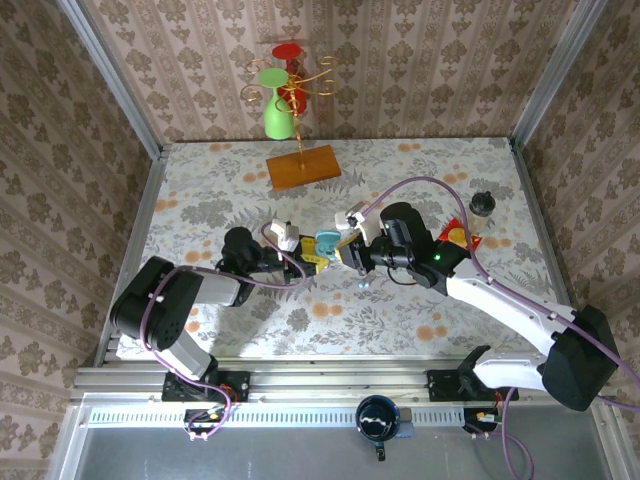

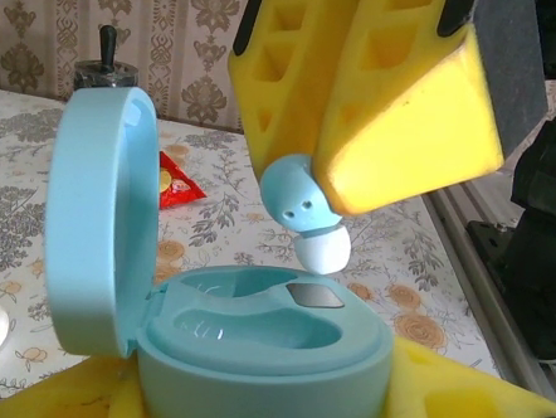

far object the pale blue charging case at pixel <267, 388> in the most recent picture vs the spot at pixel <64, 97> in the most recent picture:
The spot at pixel <64, 97> in the most recent picture.
